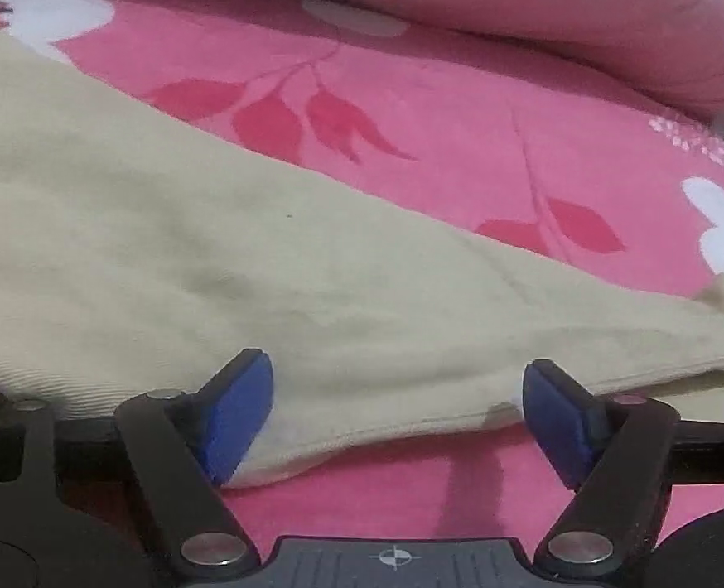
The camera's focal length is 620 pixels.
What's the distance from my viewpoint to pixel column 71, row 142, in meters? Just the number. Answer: 0.170
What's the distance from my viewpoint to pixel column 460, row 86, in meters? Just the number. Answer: 0.429
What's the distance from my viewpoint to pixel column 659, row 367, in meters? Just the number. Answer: 0.198
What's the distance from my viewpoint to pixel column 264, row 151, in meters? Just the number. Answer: 0.267
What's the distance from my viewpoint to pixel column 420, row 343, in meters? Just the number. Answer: 0.177
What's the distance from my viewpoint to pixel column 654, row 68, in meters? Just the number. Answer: 0.550
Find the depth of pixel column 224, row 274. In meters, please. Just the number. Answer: 0.168
